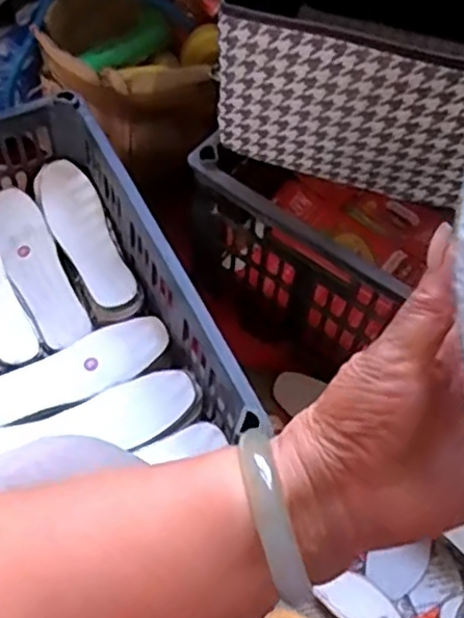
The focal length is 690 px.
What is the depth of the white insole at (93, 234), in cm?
82.6
